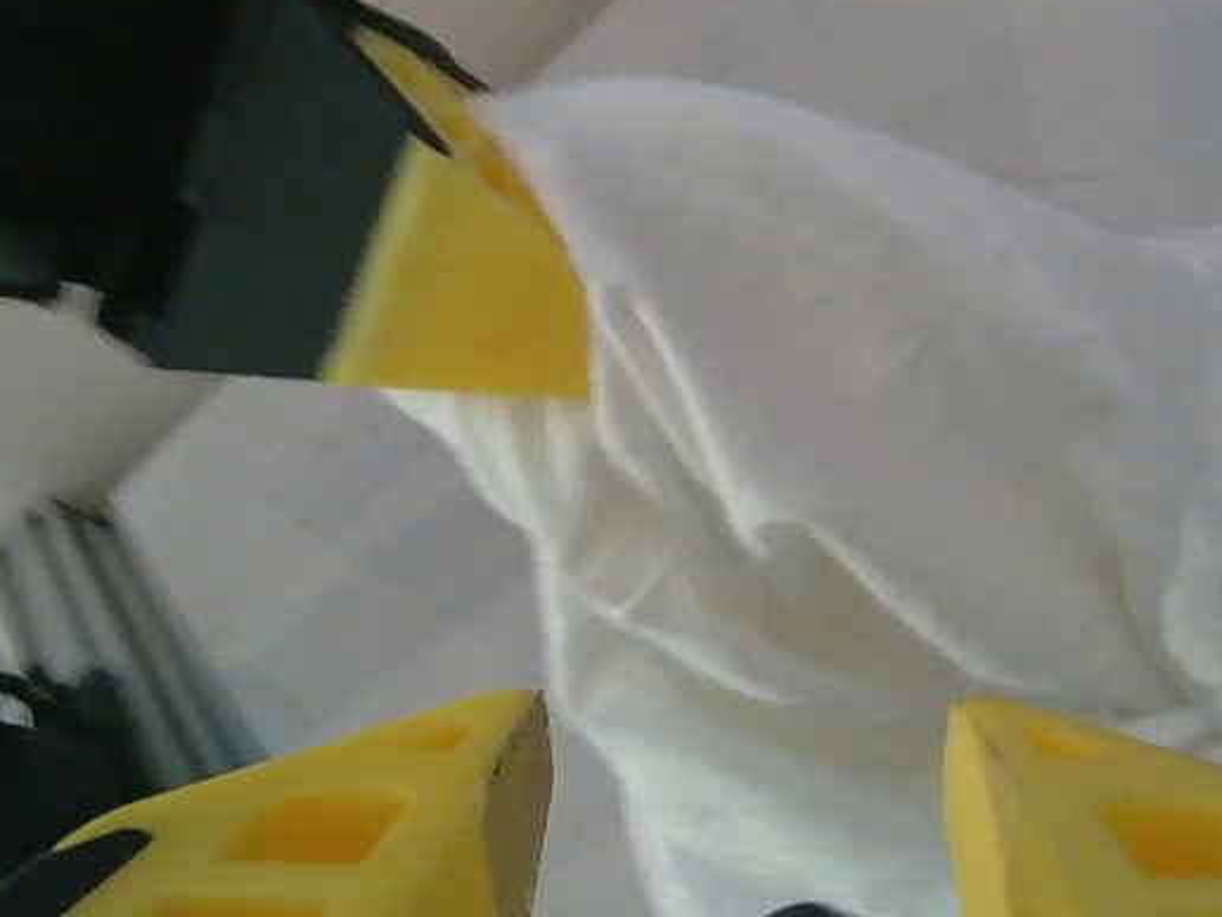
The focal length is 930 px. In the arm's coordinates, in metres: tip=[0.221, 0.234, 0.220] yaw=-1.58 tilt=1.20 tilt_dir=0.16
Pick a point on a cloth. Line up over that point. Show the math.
Cloth: pixel (924, 441)
Spot straight below the gripper: below the picture
Error right in the picture ≈ 0.015 m
Error up in the picture ≈ 0.060 m
Picture right, in the arm's axes = (cos(yaw), sin(yaw)) = (cos(-1.58), sin(-1.58)) = (-0.009, -1.000)
Picture up, in the arm's axes = (-sin(yaw), cos(yaw)) = (1.000, -0.009)
Move = error right · picture right + error up · picture up = 0.015 · (-0.009, -1.000) + 0.060 · (1.000, -0.009) = (0.060, -0.016) m
Target = tip + move = (0.221, 0.234) + (0.060, -0.016) = (0.281, 0.218) m
Length of the move = √(0.060² + (-0.016)²) = 0.062 m
Lined up to begin with (within 0.02 m)? 0.062 ≥ 0.02, so no
